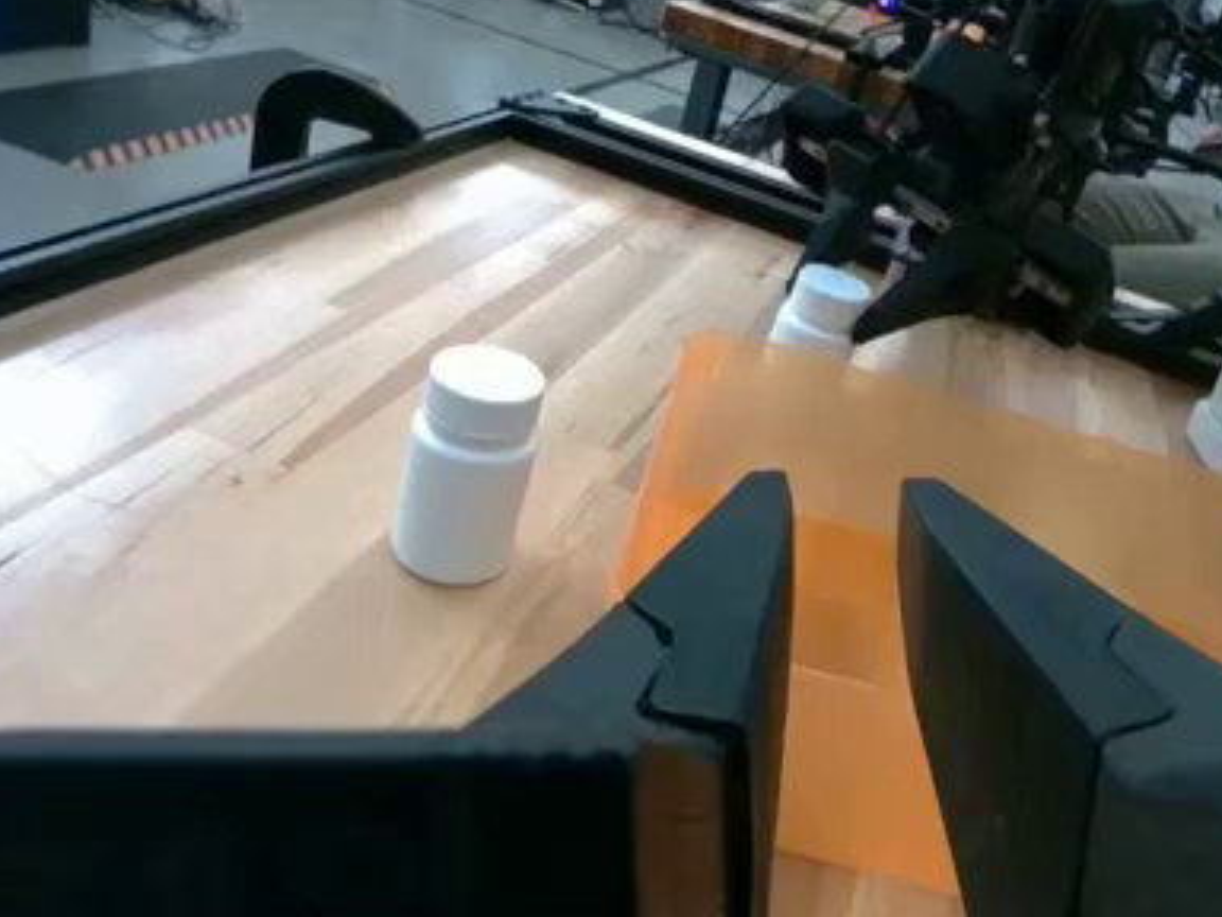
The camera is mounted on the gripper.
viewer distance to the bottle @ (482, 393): 30.9 centimetres
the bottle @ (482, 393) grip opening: 3.7 centimetres
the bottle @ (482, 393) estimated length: 7.9 centimetres
